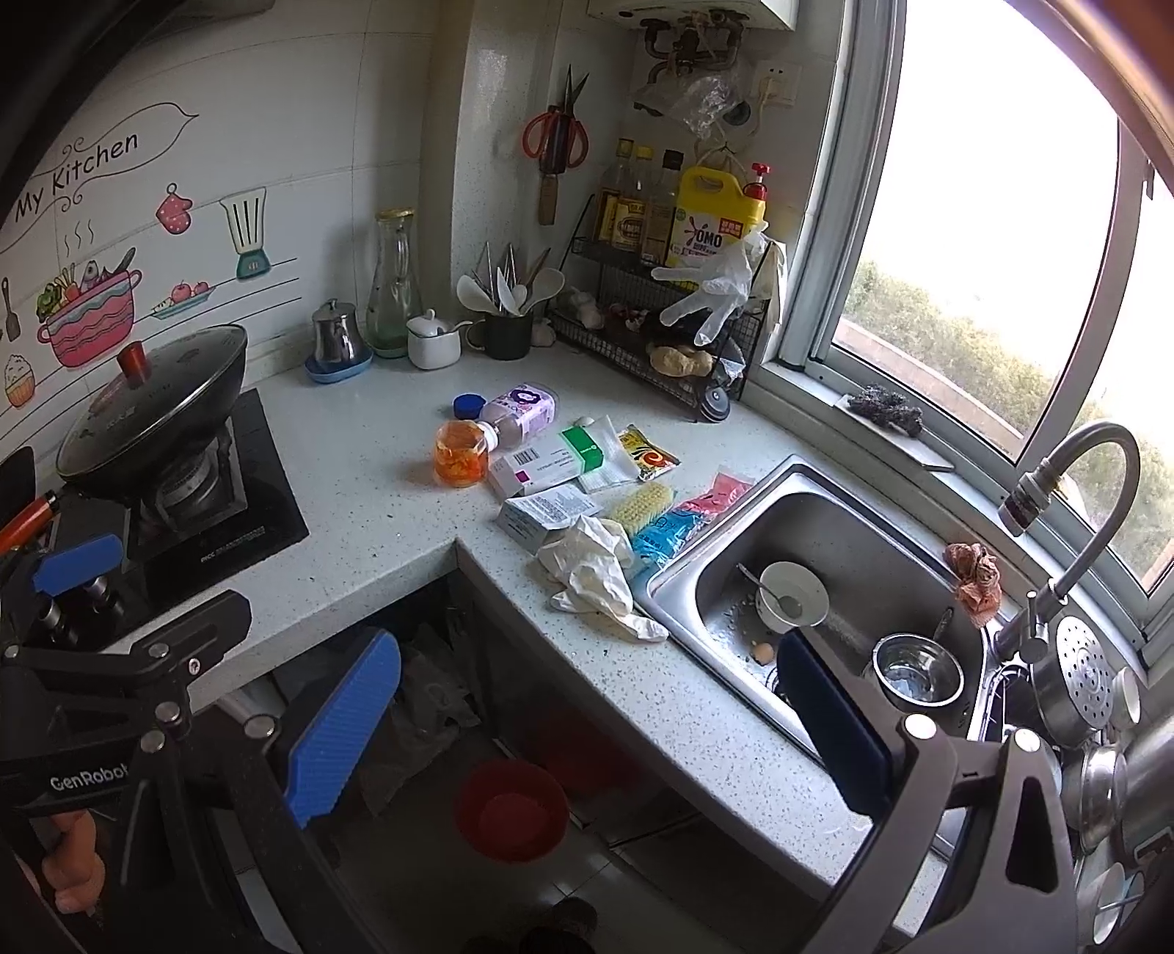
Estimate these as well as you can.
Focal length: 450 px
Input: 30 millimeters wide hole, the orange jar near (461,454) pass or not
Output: no
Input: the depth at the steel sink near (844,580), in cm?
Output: 60.8 centimeters
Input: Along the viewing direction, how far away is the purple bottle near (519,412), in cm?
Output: 54.1 centimeters
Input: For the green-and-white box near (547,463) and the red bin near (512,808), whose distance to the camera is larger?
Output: the red bin
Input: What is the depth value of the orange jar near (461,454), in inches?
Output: 18.6 inches
